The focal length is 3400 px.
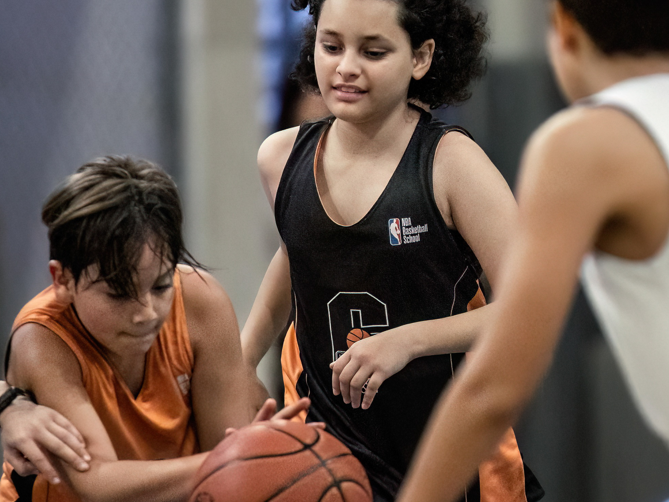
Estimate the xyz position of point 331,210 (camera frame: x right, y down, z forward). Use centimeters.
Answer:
(0, -7, 611)

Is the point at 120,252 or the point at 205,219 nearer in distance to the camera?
the point at 120,252

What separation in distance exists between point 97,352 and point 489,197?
73 centimetres

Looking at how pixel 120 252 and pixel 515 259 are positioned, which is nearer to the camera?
pixel 515 259

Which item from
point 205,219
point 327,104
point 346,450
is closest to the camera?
point 346,450

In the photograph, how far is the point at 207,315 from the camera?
585cm

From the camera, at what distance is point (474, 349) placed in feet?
15.6

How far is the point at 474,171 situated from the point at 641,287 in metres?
2.08

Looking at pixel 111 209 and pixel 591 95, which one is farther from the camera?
pixel 111 209

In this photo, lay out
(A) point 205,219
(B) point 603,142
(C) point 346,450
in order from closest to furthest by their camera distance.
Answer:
(B) point 603,142, (C) point 346,450, (A) point 205,219

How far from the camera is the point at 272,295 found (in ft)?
21.7

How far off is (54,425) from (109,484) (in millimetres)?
128

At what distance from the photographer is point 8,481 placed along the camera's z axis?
6.08 meters

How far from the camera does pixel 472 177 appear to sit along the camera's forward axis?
5.96m

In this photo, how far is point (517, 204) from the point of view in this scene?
529cm

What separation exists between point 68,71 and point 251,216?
40.7 inches

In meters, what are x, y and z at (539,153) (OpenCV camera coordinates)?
(0.23, -0.11, 3.83)

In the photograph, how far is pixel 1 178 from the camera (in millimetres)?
14332

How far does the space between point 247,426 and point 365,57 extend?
1.14 meters

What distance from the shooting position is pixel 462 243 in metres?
6.04

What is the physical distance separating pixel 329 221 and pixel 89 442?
0.79 meters

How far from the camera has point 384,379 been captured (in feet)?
19.2

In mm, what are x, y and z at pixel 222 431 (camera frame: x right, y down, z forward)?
(-195, 314, 5914)
